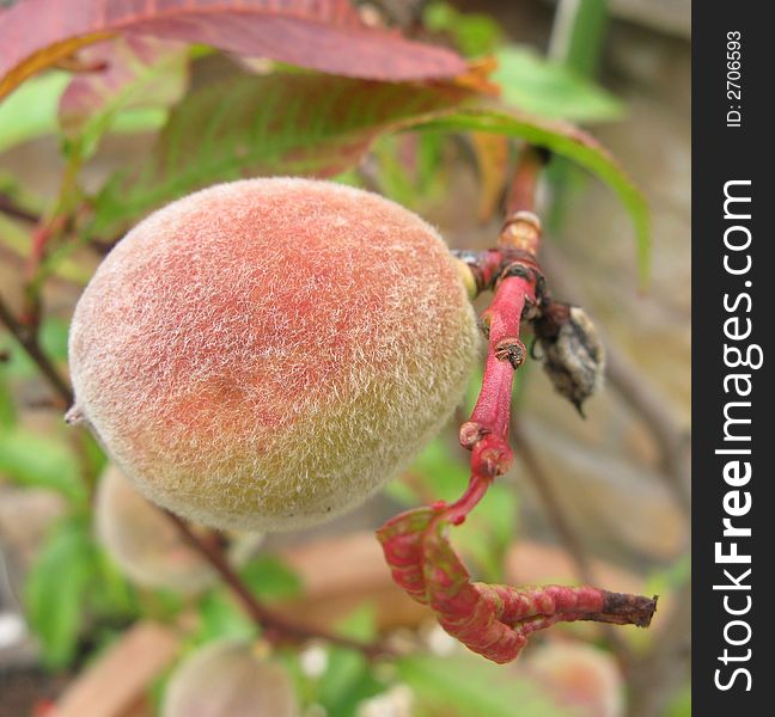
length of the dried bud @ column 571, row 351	12 mm
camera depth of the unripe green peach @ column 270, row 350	112 mm
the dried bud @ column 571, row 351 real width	7 mm
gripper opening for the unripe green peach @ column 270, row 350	33 mm
